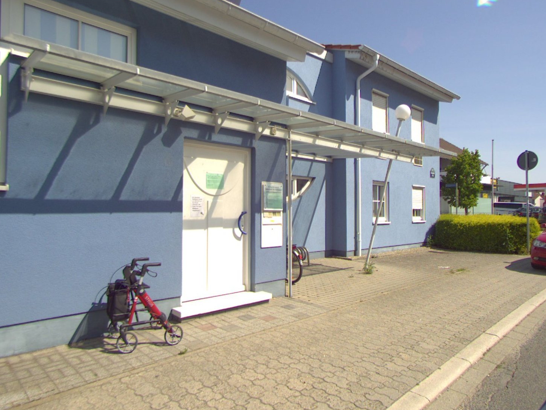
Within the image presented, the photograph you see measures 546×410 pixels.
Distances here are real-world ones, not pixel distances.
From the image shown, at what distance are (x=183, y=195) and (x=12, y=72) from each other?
2142mm

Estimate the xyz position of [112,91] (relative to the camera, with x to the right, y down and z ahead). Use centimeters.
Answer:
(-182, -124, 421)

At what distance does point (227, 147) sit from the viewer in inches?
215

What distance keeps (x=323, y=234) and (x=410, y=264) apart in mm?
2411

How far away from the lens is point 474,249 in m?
12.7

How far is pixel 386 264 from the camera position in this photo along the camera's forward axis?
934cm

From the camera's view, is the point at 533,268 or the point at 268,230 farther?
the point at 533,268

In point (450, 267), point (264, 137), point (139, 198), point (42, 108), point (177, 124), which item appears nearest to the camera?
point (42, 108)

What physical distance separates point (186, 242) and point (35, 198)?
1879mm

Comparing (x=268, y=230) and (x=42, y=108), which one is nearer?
(x=42, y=108)

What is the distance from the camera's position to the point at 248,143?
5.57 meters

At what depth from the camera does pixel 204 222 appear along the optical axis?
17.2ft

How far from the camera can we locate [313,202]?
10290 millimetres

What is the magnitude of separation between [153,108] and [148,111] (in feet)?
0.23

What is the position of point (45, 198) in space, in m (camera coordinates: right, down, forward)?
(-2.29, -0.07, 3.75)

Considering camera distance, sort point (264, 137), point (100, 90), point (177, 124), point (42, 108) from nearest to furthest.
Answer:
point (42, 108)
point (100, 90)
point (177, 124)
point (264, 137)

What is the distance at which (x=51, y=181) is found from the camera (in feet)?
12.4

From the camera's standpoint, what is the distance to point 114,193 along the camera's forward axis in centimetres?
421

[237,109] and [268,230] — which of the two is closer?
[237,109]

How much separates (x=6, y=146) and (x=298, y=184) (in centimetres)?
762

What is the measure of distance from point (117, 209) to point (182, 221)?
94cm

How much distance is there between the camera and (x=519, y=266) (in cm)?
908

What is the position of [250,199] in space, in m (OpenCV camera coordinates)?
(-0.35, -0.08, 5.73)
